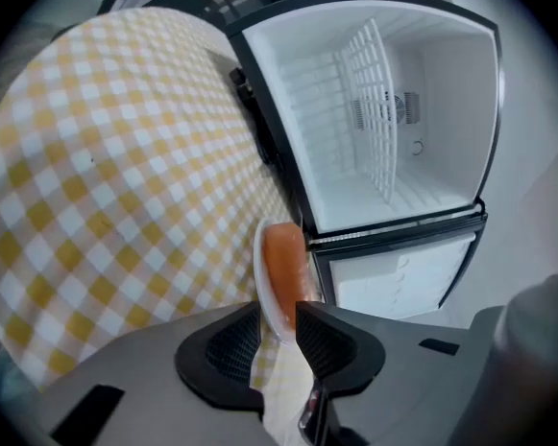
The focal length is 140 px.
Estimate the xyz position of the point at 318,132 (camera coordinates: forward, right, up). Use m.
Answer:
(0.353, 0.106, 0.244)

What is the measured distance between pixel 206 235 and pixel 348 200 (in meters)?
0.345

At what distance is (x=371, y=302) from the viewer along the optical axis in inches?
13.98

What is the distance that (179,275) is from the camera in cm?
7.3

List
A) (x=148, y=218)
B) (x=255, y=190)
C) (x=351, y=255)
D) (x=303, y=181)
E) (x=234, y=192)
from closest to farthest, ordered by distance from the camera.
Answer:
(x=148, y=218) < (x=234, y=192) < (x=255, y=190) < (x=303, y=181) < (x=351, y=255)

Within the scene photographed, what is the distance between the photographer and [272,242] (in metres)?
0.135

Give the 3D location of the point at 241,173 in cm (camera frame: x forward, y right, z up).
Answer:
(16.3, -4.3, 5.9)

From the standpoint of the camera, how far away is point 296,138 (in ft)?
0.689

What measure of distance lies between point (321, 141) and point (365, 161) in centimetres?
14.8

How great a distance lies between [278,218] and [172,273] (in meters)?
0.183

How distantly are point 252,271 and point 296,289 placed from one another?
0.155ft

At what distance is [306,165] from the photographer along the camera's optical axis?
0.263m

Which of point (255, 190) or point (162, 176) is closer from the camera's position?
point (162, 176)

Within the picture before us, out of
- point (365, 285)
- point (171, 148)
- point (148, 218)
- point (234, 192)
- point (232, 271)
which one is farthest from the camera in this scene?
point (365, 285)

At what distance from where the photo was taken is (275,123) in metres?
0.183

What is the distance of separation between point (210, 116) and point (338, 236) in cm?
30.7

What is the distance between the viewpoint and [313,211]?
0.285 m

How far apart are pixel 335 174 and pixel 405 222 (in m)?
0.246

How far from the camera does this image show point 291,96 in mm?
294

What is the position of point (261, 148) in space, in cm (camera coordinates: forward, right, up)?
(22.1, -2.7, 12.1)

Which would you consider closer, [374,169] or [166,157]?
[166,157]

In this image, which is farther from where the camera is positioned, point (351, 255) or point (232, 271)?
point (351, 255)

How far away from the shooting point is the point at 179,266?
0.075m
